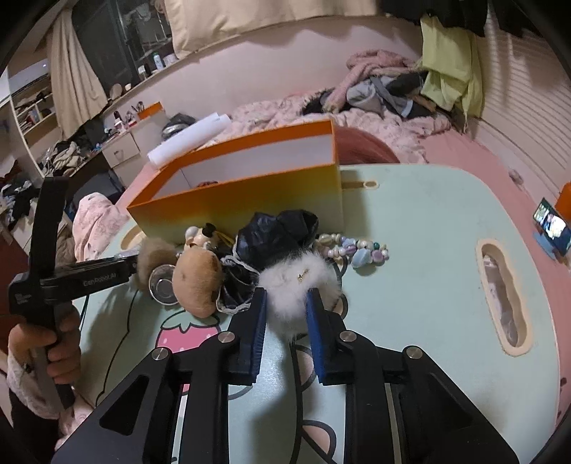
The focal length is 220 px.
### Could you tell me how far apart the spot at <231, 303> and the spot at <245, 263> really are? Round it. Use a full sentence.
The 3D distance between the spot at <231, 303> and the spot at <245, 263> comes to 1 inch.

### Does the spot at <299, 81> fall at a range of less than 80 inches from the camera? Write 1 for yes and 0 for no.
1

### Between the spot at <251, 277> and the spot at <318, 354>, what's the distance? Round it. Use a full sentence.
The estimated distance from the spot at <318, 354> to the spot at <251, 277> is 3 inches.

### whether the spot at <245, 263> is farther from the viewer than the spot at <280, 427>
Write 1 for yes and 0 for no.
1

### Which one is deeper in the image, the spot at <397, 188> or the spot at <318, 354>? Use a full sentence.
Given the spot at <318, 354> and the spot at <397, 188>, the farther one from the lens is the spot at <397, 188>.

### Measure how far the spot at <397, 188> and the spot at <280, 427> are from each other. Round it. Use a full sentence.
As the crow flies, the spot at <397, 188> to the spot at <280, 427> is 9 inches.

